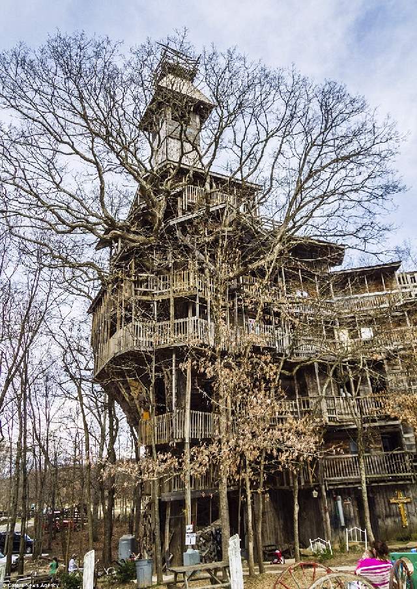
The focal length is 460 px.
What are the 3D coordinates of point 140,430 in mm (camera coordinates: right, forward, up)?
(-3202, 21422, -6420)

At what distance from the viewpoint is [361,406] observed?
24.8 metres

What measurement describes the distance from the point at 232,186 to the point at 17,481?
18703 mm

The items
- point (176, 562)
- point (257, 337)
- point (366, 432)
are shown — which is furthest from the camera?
point (366, 432)

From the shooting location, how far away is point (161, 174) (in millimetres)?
24656

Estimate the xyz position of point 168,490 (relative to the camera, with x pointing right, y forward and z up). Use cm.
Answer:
(-185, 2103, -907)

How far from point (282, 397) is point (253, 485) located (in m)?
5.06

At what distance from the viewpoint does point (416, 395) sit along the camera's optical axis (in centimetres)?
2081

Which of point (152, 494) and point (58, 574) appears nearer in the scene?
point (58, 574)

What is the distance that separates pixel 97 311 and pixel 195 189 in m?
9.07

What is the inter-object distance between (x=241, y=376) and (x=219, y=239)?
16.2ft

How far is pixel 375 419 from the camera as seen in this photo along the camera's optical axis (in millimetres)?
25625

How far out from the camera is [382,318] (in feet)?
78.4

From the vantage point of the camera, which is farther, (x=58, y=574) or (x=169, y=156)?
(x=169, y=156)

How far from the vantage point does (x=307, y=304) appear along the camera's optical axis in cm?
2383

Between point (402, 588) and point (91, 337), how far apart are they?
22969 millimetres

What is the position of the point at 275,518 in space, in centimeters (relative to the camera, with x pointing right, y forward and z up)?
(348, 2352, -1155)

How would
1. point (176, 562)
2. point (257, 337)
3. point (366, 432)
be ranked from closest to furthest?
point (257, 337), point (176, 562), point (366, 432)

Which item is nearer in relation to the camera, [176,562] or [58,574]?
[58,574]

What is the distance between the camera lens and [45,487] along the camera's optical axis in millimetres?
37406

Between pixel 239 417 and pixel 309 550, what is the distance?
34.5ft

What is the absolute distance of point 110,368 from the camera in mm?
22312

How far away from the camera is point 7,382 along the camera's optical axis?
1848cm
